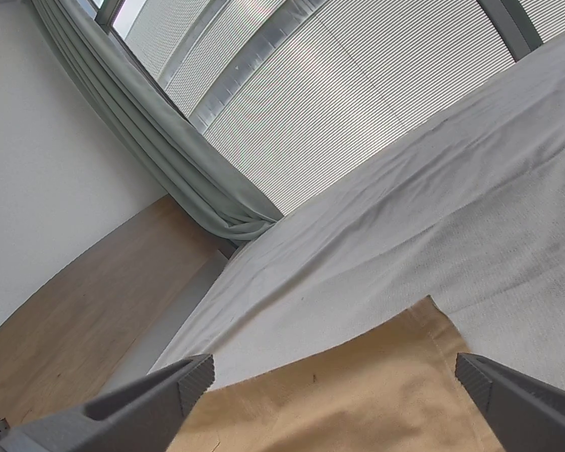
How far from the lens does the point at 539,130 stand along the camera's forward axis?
0.248 m

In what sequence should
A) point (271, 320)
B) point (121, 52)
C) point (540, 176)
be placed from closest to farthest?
point (540, 176)
point (271, 320)
point (121, 52)

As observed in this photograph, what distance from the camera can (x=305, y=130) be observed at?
1.111 m

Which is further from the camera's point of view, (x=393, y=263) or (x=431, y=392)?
(x=393, y=263)

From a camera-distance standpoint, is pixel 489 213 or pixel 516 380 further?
pixel 489 213

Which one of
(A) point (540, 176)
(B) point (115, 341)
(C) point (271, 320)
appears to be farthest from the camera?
(B) point (115, 341)

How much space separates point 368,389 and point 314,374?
58mm

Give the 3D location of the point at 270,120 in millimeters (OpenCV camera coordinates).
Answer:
(-64, -476, 1143)

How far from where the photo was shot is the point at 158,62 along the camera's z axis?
1.201 metres

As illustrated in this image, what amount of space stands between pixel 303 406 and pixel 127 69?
1.534m

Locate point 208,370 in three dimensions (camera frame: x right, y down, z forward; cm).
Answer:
(-3.1, 5.6, 9.5)

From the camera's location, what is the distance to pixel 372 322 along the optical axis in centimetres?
25.7

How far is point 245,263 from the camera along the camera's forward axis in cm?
101.6

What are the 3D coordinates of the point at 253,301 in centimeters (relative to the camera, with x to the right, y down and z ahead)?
(-7.1, 17.6, 60.6)

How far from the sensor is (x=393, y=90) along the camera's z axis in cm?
90.1

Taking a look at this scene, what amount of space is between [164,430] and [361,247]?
389 mm

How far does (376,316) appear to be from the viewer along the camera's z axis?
25.9cm

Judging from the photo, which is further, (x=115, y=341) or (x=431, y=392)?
(x=115, y=341)

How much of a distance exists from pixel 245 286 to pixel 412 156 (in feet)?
1.916

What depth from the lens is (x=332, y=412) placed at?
7.08 inches

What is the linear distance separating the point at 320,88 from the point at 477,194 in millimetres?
909

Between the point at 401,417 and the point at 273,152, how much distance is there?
1.178m

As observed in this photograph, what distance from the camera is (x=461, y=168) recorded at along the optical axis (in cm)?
35.4
